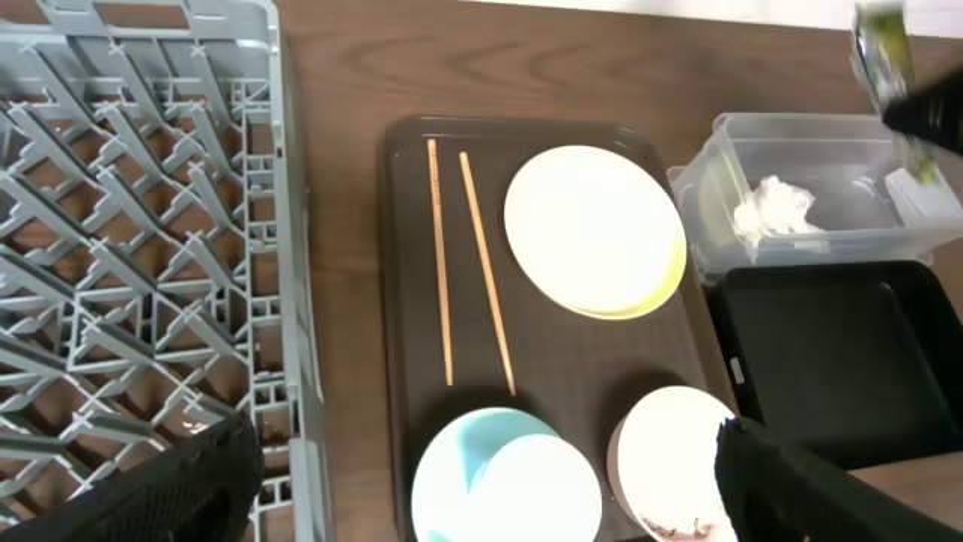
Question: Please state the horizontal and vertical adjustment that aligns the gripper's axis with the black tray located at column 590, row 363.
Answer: right: 9.3 cm, down: 19.0 cm

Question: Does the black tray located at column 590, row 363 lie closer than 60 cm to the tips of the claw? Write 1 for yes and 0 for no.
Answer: 1

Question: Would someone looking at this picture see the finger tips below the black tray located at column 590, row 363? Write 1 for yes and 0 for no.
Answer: 1

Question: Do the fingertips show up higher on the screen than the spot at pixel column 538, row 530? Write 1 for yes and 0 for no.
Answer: 1

